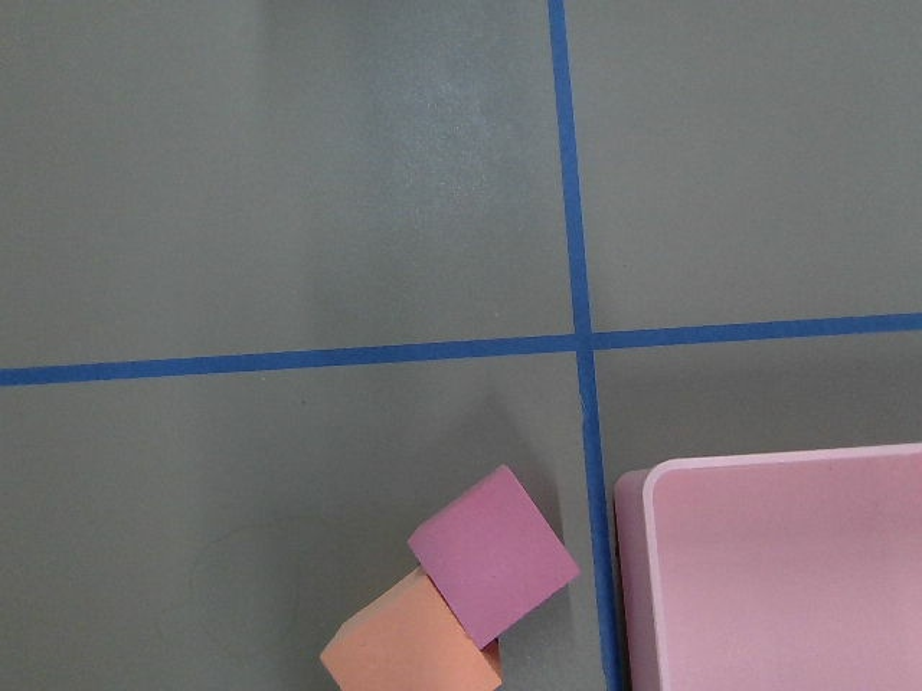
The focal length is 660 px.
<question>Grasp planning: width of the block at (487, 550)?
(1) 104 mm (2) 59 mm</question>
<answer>(2)</answer>
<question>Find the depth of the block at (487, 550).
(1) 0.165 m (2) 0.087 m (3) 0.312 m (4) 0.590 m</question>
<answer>(3)</answer>
